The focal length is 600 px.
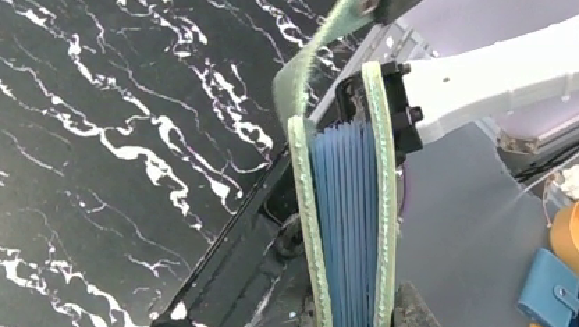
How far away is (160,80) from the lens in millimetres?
594

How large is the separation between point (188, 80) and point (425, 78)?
0.232 metres

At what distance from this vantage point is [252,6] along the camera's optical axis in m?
0.702

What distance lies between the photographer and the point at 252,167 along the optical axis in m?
0.606

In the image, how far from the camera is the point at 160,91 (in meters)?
0.589

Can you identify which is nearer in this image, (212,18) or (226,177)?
(226,177)

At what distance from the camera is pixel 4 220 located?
0.469 meters

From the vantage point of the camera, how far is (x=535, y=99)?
51.3cm

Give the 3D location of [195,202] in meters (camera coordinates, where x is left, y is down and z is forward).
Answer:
(0.082, 0.036, 0.556)

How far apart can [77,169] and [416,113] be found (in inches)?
11.27

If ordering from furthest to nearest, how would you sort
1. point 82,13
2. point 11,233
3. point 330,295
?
point 82,13
point 11,233
point 330,295

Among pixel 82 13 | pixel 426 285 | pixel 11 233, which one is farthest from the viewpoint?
pixel 426 285

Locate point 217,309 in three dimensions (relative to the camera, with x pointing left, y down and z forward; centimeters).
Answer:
(6.1, 12.7, 52.4)

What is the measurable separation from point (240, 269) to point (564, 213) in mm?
513

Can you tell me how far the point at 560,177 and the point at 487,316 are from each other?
304 mm

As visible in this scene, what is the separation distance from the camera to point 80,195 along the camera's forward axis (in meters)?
0.507

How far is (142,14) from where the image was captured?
617 millimetres

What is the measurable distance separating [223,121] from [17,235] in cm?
21.9

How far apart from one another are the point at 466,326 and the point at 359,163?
24.20 inches

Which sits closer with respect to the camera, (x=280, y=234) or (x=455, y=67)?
(x=455, y=67)

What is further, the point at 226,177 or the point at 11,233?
the point at 226,177

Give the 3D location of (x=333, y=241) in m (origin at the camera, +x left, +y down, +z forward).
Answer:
(-0.008, 0.015, 0.112)

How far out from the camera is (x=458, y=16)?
0.791 metres
